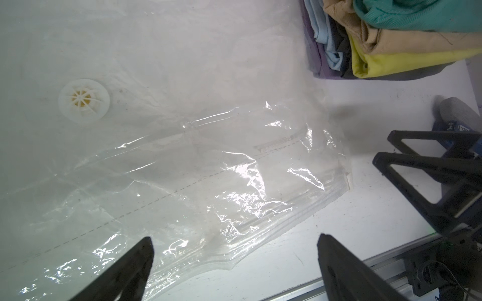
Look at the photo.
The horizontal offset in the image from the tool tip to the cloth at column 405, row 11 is 0.178 m right.
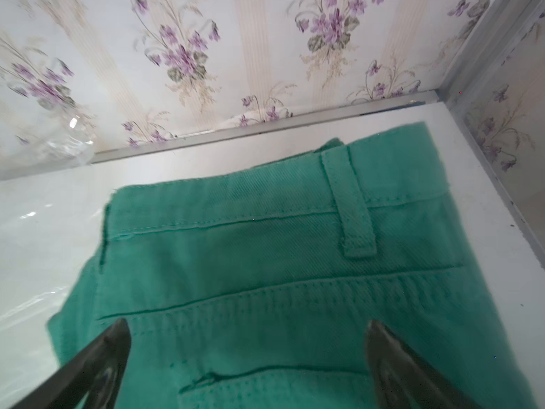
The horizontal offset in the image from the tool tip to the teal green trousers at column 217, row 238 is 0.017 m left.
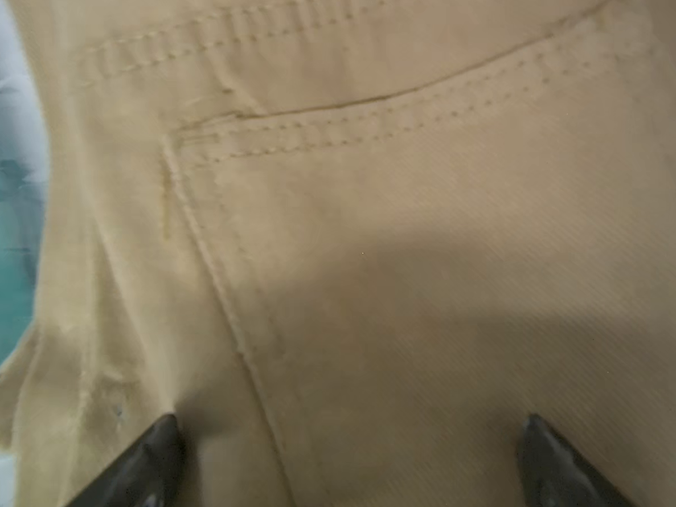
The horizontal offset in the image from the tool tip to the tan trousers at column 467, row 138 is 0.030 m right.
